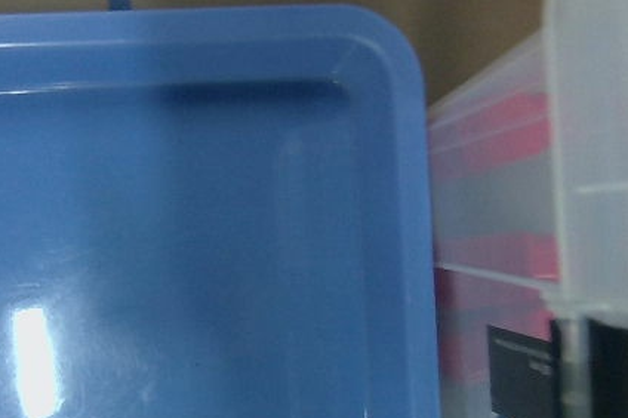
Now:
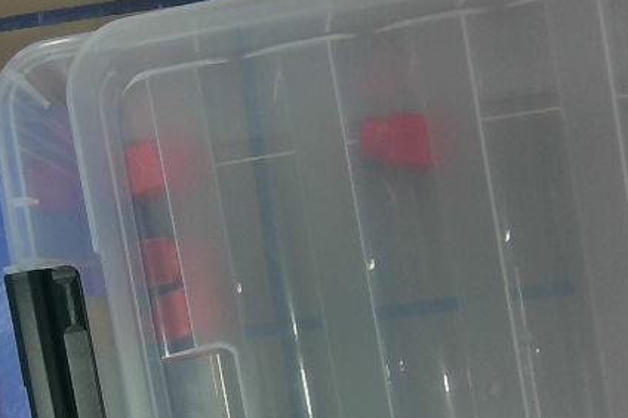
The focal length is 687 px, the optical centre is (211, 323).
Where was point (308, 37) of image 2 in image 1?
out of view
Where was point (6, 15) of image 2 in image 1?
out of view
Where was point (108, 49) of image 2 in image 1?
out of view
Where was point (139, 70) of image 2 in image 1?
out of view
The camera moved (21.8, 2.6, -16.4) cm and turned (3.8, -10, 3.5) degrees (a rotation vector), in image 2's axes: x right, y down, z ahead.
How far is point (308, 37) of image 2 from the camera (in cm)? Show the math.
In image 1: out of view, so can't triangulate
Estimated depth ≈ 33.0 cm
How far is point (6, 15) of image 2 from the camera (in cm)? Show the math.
In image 1: out of view, so can't triangulate
Estimated depth ≈ 48.2 cm
